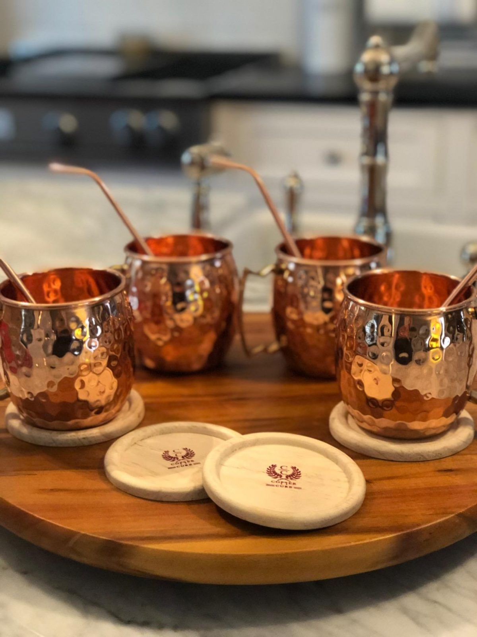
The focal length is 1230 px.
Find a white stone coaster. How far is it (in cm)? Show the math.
Position in the image: (284, 480)
Opposite edges: (203, 470), (365, 492)
Size in pixels = sqrt((365 - 203)^2 + (492 - 470)^2) = 163 px
Real size ≈ 10.0 cm
Distance = focal length * real size / size in pixels = 1230 * 10.0 / 163 = 75.5 cm
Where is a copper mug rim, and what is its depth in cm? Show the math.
Position in the image: (333, 261)
Opposite edges: (275, 252), (386, 250)
Size in pixels = sqrt((386 - 275)^2 + (252 - 250)^2) = 111 px
Real size ≈ 8.2 cm
Distance = focal length * real size / size in pixels = 1230 * 8.2 / 111 = 90.9 cm
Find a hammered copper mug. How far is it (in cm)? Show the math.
Position in the image: (311, 297)
Opposite edges: (285, 357), (342, 236)
Size in pixels = sqrt((342 - 285)^2 + (357 - 236)^2) = 134 px
Real size ≈ 9.9 cm
Distance = focal length * real size / size in pixels = 1230 * 9.9 / 134 = 90.9 cm
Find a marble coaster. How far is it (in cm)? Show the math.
Position in the image: (80, 435)
Opposite edges: (11, 434), (144, 416)
Size in pixels = sqrt((144 - 11)^2 + (434 - 416)^2) = 134 px
Real size ≈ 9.0 cm
Distance = focal length * real size / size in pixels = 1230 * 9.0 / 134 = 82.6 cm
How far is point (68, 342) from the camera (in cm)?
79.2
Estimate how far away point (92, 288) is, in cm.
87.9
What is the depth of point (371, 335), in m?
0.786
